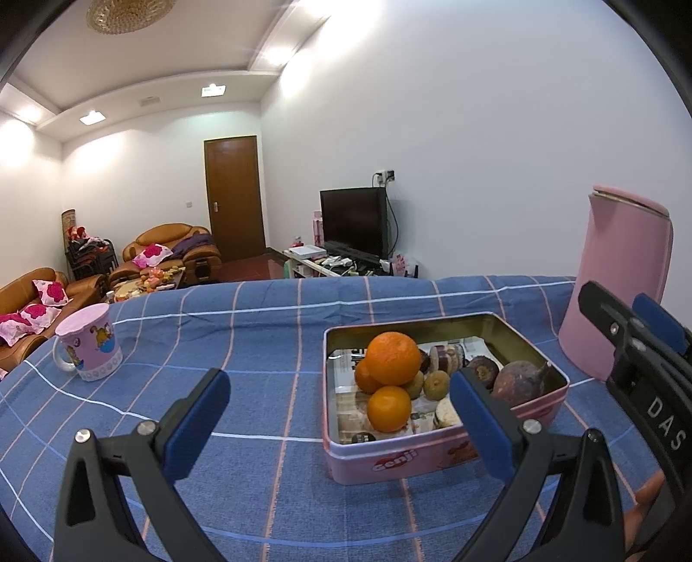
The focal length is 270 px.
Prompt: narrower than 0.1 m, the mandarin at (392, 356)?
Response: yes

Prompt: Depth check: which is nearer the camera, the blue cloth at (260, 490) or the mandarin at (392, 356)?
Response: blue cloth

